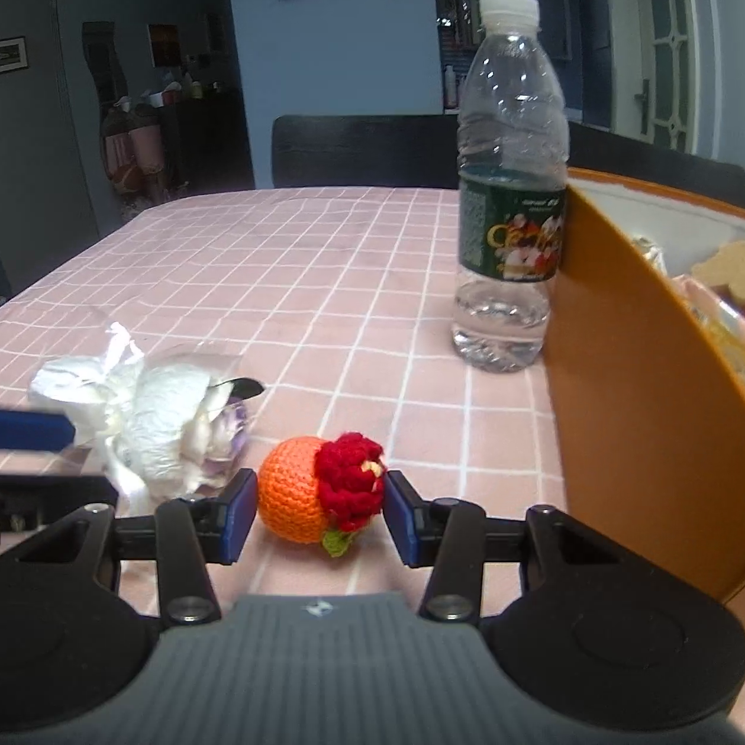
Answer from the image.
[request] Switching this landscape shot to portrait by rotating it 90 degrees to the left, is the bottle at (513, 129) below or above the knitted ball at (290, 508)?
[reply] above
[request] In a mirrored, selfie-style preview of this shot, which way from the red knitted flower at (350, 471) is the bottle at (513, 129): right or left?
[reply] left
